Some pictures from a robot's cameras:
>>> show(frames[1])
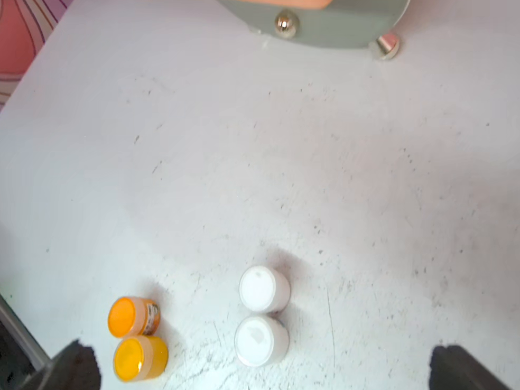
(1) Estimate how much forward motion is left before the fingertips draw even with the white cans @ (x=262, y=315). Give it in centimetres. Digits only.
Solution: 13.9
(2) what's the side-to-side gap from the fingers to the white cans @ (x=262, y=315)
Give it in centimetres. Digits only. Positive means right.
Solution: -0.7
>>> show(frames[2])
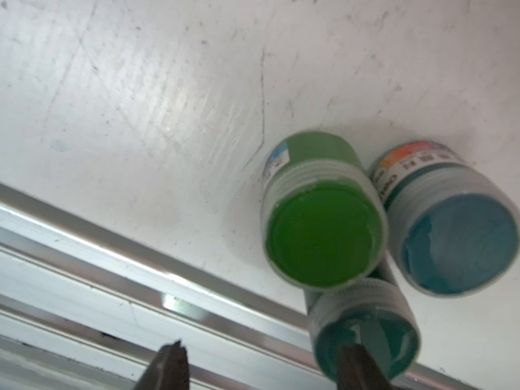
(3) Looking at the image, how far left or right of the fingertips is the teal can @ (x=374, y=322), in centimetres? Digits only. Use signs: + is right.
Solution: +3.0
